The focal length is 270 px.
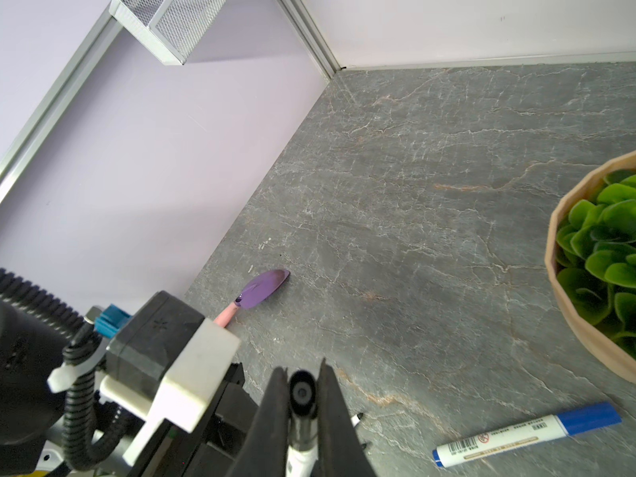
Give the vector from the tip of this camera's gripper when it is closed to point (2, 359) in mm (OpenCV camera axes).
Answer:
(-137, 5, 19)

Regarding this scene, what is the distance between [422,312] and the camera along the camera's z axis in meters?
0.323

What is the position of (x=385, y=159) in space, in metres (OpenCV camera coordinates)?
(0.111, -0.124, 0.452)

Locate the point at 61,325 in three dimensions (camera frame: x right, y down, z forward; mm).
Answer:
(-116, 37, 114)

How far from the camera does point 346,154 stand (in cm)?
51.4

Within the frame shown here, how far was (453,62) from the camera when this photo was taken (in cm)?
45.2

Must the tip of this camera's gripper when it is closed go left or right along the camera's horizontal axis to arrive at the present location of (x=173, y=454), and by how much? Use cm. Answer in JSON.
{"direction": "left", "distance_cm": 7.0}

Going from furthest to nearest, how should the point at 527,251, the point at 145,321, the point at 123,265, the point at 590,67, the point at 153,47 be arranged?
the point at 123,265 → the point at 153,47 → the point at 590,67 → the point at 527,251 → the point at 145,321

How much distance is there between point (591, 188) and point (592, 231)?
0.032 metres

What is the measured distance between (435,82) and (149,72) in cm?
52.4

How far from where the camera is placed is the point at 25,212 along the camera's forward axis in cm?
45.6

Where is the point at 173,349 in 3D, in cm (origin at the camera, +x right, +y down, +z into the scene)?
(-5.9, 4.3, 10.8)

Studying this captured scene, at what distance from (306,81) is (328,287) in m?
0.512

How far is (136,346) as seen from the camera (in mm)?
101

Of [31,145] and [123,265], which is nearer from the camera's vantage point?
[31,145]

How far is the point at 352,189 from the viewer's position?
466 millimetres

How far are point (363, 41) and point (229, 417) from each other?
0.651m

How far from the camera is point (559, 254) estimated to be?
18.4 centimetres

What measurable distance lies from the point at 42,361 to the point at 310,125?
606mm

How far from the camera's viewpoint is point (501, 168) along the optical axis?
1.112ft

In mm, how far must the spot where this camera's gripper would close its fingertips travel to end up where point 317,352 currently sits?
303

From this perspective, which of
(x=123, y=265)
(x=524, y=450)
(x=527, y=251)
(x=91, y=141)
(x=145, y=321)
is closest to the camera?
(x=145, y=321)

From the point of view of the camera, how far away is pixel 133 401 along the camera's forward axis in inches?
4.30

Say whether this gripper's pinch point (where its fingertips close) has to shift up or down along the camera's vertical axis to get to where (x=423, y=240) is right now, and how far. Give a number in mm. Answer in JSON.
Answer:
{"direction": "up", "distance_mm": 46}

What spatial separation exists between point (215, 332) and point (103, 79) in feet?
1.853

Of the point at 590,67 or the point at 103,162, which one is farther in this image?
the point at 103,162

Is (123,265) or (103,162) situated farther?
(123,265)
